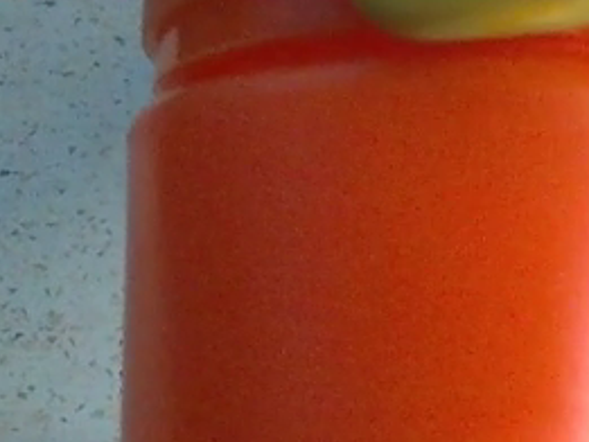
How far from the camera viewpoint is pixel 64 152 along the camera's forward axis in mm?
324

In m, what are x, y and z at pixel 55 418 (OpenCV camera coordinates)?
(-0.068, 0.058, 0.273)

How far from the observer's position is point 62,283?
0.974ft

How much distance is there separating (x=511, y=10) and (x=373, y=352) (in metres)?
0.021

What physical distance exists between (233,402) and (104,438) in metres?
0.227

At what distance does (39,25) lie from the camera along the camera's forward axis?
35.5cm

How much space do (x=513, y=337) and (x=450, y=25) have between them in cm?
1.8

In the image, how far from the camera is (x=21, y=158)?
32.2cm

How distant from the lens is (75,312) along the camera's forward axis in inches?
11.48

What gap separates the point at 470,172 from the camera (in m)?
0.050

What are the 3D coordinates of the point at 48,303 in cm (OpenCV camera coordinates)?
(-7.5, 2.6, 29.3)

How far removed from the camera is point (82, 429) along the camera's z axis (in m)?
0.272

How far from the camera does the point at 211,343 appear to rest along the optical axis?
57 millimetres

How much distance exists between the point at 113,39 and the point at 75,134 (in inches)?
1.83

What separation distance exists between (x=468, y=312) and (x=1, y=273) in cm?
26.8

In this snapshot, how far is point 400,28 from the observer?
5.0 centimetres

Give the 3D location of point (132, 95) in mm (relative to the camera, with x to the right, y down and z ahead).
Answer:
(-58, -46, 339)
